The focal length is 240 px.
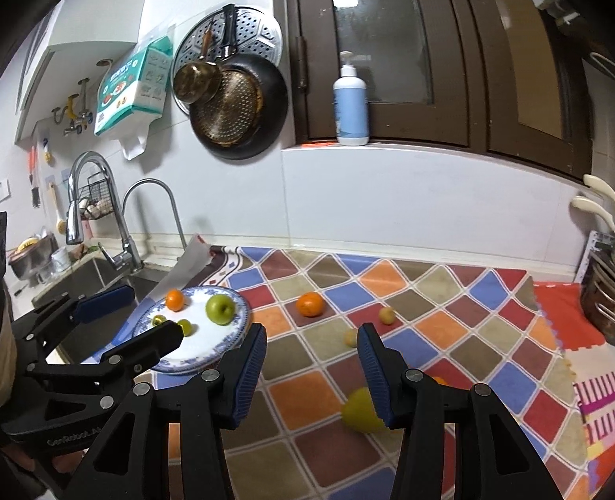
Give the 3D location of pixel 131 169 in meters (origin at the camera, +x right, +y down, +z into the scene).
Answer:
(-0.544, -0.258, 0.579)

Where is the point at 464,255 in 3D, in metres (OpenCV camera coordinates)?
(0.311, 0.008, 0.411)

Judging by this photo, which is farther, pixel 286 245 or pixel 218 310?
pixel 286 245

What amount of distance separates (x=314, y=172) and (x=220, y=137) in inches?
7.87

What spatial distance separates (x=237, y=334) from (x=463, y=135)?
21.59 inches

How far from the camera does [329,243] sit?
49.6 centimetres

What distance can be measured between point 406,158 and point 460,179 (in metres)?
0.11

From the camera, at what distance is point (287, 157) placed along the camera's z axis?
1.457 feet

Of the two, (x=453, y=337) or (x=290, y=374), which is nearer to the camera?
(x=290, y=374)

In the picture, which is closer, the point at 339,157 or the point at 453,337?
the point at 453,337

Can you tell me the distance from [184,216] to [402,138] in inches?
21.95

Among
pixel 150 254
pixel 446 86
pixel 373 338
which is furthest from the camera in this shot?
pixel 150 254

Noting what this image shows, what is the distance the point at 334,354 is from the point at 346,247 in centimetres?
23.5

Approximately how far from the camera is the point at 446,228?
0.41m

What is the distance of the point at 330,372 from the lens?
0.916ft

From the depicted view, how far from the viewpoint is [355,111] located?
37.7 centimetres

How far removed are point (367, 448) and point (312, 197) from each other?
0.42 metres

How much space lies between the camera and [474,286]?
38.1 centimetres

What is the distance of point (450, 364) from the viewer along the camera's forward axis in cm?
25.9

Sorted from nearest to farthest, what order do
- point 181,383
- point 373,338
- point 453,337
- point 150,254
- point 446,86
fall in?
point 373,338 < point 181,383 < point 453,337 < point 446,86 < point 150,254

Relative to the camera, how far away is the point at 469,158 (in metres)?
0.34

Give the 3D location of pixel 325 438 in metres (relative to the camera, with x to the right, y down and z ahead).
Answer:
(0.018, 0.195, 0.196)

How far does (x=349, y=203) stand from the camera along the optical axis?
45.0cm
